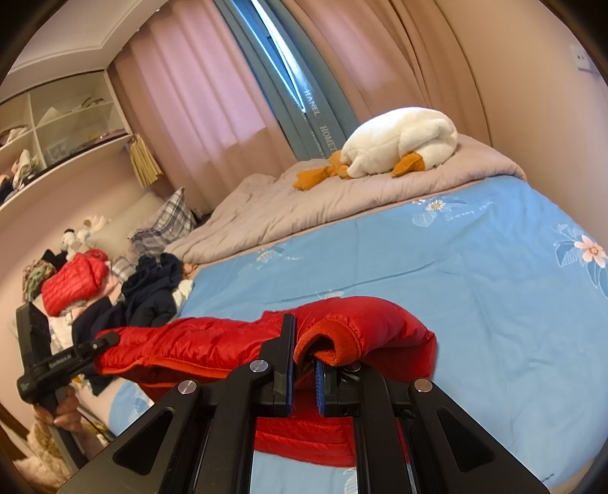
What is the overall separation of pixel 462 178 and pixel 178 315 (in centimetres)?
108.5

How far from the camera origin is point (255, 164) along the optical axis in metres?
1.50

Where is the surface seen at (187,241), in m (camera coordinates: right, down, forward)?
(-0.588, -0.097, 1.090)

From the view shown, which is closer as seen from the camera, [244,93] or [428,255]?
[428,255]

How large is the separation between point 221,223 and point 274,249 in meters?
0.53

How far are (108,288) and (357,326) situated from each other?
1146 millimetres

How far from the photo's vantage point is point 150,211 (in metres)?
1.44

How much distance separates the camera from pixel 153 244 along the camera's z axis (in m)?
1.09

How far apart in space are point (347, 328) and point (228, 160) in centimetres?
168.6

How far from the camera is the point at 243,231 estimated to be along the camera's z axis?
94.5 centimetres

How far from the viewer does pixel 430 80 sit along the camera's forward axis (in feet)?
2.98

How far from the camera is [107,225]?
112.4cm

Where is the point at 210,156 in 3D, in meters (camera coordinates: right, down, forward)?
(-0.671, -0.754, 1.483)

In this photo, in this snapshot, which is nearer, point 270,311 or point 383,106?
point 270,311

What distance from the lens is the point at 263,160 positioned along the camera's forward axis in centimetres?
146.9

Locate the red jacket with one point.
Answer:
(212, 341)

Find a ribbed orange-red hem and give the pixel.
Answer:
(331, 341)

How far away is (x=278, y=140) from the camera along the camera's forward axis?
52.72 inches

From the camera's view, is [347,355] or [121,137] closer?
[347,355]
